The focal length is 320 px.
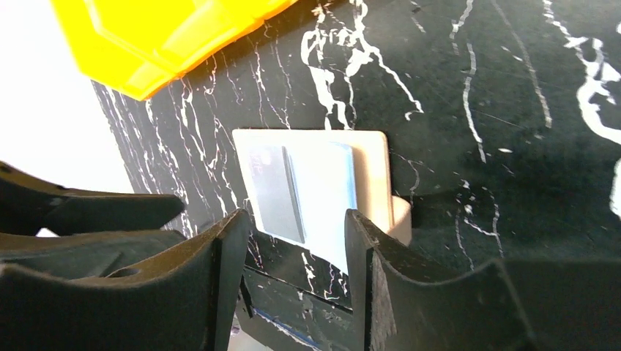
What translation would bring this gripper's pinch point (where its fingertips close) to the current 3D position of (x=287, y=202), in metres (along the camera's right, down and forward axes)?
(-0.012, 0.002, 0.112)

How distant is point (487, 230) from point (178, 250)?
0.146m

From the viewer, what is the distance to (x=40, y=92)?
0.557 meters

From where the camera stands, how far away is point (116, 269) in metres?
0.179

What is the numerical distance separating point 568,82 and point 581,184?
42 mm

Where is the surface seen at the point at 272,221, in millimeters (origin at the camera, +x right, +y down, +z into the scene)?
(-35, 39, 288)

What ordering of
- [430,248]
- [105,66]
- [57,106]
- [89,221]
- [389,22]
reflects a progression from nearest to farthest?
1. [389,22]
2. [430,248]
3. [89,221]
4. [105,66]
5. [57,106]

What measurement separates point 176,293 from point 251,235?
10.98 inches

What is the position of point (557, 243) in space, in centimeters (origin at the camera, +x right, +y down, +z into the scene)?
(11.0, 2.9, 14.0)

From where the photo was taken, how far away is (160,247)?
184 millimetres

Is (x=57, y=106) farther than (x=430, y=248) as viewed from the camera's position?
Yes

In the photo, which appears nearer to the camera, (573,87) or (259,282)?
(573,87)

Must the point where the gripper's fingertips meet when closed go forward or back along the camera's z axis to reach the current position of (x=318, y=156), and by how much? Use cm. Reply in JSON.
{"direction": "forward", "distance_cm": 6.6}

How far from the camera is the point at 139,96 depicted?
1.131 feet

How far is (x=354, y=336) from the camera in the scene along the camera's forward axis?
0.280 m

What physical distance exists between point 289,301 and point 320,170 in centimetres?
19.1

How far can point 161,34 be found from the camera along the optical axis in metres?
0.251

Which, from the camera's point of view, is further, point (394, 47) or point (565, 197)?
point (394, 47)

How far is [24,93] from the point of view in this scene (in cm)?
54.4

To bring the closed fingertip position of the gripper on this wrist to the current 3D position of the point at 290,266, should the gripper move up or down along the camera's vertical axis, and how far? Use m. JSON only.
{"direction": "down", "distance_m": 0.068}

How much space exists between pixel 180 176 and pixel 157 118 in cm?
8.3

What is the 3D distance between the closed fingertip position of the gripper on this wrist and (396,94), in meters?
0.085

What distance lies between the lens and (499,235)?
158mm

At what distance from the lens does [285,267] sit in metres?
0.317

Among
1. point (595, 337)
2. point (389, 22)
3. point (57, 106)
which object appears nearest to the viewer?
point (595, 337)

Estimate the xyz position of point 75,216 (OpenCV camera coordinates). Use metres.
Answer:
(-0.161, 0.026, 0.215)

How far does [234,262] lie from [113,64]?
31.5 cm
